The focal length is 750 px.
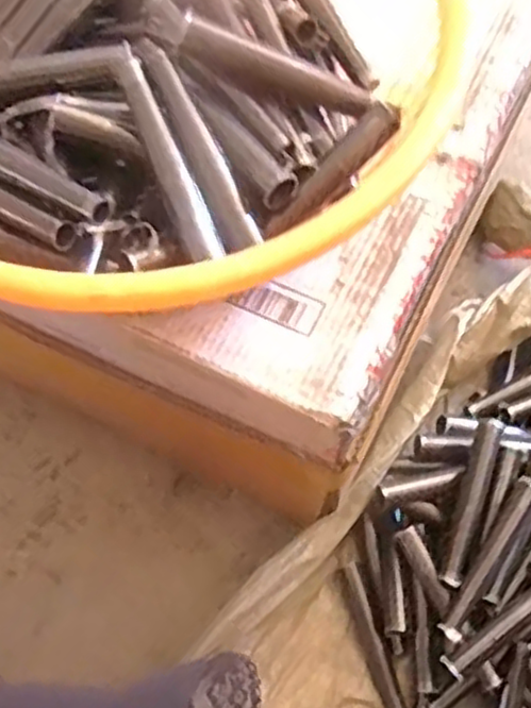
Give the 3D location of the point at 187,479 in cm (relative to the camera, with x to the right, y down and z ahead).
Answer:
(-8.1, 13.4, 77.0)

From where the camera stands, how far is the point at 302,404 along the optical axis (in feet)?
1.617

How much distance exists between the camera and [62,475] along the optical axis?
76.9 centimetres

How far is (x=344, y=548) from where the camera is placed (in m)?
0.725

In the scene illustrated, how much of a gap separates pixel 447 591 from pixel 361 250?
322 mm

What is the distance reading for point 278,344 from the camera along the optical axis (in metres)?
0.510

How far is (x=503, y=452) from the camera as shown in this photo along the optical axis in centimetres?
69.2

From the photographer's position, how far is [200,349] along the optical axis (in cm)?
50.6

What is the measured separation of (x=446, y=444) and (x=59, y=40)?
477mm

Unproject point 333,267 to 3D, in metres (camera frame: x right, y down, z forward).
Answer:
(0.047, -0.058, 0.532)

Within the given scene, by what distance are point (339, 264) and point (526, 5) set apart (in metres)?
0.278

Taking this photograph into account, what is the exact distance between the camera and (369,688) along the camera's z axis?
2.225 feet

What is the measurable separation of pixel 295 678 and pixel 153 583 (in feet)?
0.553

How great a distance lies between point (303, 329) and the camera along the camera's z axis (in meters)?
0.516

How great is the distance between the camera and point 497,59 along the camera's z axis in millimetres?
610

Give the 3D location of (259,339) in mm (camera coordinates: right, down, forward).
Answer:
(-5, -7, 512)

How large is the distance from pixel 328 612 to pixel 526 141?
0.599 metres
